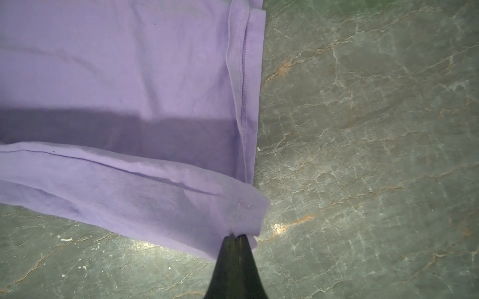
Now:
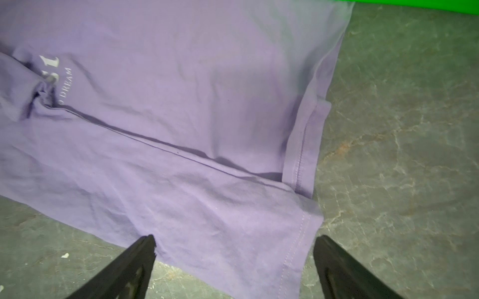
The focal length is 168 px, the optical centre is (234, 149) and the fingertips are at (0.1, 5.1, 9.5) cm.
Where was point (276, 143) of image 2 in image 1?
[215, 69]
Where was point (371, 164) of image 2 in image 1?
[312, 81]
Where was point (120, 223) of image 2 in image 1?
[48, 196]
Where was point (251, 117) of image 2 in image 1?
[184, 42]
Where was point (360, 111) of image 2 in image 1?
[298, 26]
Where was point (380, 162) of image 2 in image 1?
[319, 79]
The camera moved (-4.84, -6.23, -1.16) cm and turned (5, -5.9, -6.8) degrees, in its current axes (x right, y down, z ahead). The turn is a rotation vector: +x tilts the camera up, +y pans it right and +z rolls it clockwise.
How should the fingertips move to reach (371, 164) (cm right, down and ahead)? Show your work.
In image 1: (312, 81)
Lens distortion: small, but non-square pixels can throw off triangulation
Estimated depth ≈ 20.4 cm
Right of the camera = (x − centre x) × depth ÷ focal length = (371 − 234) × 20.4 ÷ 168 = 16.6 cm
Down from the camera = (y − centre y) × depth ÷ focal length = (164 − 149) × 20.4 ÷ 168 = 1.8 cm
From the fingertips = (right, down, depth) − fingertips = (16.6, 1.8, 20.4) − (0.1, 5.1, 9.5) = (16.5, -3.3, 10.9) cm
Is that point where the fingertips would close? no
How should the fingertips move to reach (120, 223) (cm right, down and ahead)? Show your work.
In image 1: (48, 196)
Lens distortion: small
With the camera's turn undone = (48, 196) rotated by (-5, 5.9, 6.8) degrees = (75, 187)
Shift in x = 75 − 120 = -45 px
Pixels from centre = 75 − 234 = -159 px
Depth = (focal length × move right − pixels from centre × move ahead) ÷ shift = (168 × (-4.84) − (-159) × (-1.16)) ÷ (-45) = (-813.12 − 184.44) ÷ (-45) = -997.56 ÷ (-45) = 22.2 cm
Right of the camera ≈ -15.2 cm
Down from the camera ≈ 9.2 cm
From the fingertips = (right, down, depth) − fingertips = (-15.2, 9.2, 22.2) − (0.1, 5.1, 9.5) = (-15.3, 4.1, 12.7) cm
Is that point where the fingertips would close? no
